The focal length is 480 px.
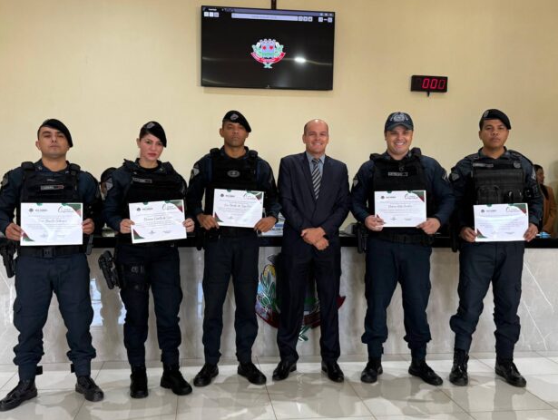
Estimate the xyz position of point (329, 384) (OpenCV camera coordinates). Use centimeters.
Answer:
(32, 110, 308)

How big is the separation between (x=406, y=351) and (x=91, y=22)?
4015 mm

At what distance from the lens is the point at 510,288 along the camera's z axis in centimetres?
315

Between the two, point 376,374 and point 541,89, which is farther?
point 541,89

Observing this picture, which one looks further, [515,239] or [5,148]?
[5,148]

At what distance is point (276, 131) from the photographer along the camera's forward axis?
4807 millimetres

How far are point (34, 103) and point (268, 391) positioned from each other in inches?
135

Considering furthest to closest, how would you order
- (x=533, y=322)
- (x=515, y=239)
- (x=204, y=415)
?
(x=533, y=322) → (x=515, y=239) → (x=204, y=415)

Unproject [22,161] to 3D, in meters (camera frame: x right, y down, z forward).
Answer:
(-2.43, -0.46, 4.53)

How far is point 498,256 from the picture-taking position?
3145 mm

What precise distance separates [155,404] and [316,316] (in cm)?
132

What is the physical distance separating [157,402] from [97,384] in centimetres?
53

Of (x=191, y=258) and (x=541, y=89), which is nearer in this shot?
(x=191, y=258)

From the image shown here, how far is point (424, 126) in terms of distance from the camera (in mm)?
4995

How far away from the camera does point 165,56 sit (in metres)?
4.60

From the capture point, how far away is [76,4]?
14.7 feet

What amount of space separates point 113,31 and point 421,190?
326cm

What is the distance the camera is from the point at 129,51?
4563 mm

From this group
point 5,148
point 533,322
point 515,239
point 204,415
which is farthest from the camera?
point 5,148

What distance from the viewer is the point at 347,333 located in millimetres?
3627

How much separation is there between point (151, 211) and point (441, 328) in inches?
92.5

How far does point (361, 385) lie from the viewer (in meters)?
3.07

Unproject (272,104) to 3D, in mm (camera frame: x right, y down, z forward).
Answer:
(-63, -1040, 4774)
